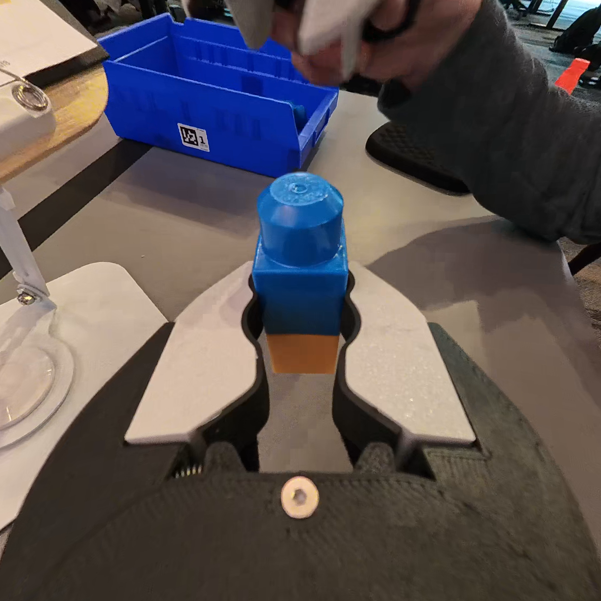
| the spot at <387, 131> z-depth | 469mm |
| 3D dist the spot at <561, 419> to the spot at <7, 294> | 495mm |
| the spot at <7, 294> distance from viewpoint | 272mm |
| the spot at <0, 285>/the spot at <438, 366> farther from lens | the spot at <0, 285> |
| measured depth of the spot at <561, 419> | 251mm |
